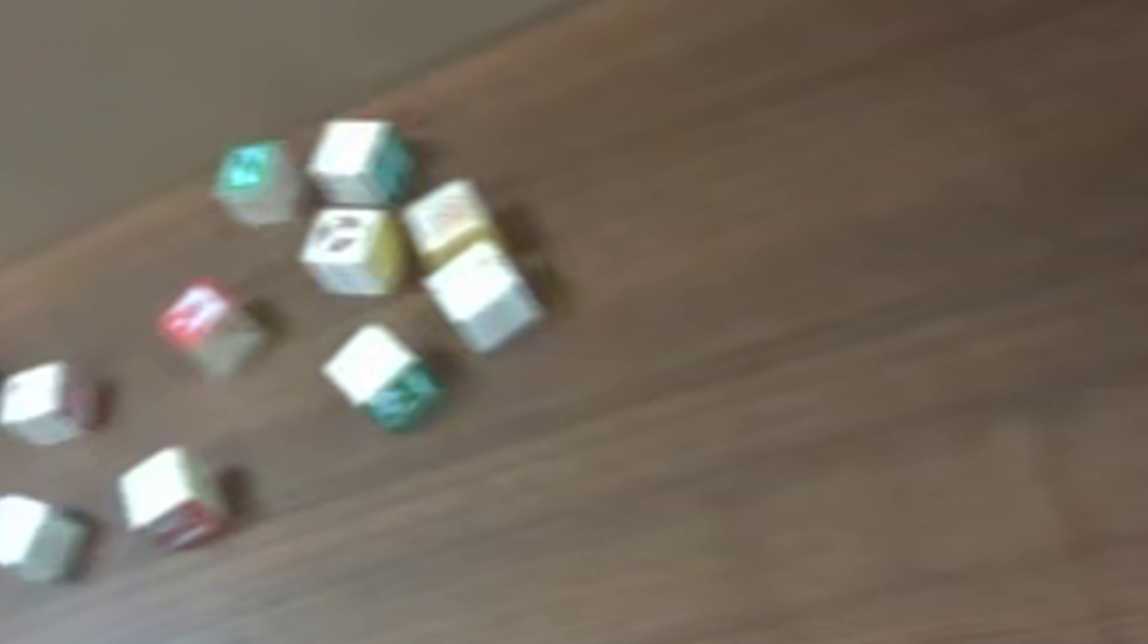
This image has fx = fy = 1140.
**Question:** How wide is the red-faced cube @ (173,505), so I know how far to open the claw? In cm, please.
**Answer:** About 4.3 centimetres.

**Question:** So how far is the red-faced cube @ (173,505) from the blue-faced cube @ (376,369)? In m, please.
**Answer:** About 0.109 metres.

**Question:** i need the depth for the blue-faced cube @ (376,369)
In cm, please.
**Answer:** About 48.5 centimetres.

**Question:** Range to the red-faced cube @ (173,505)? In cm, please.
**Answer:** About 50.1 centimetres.

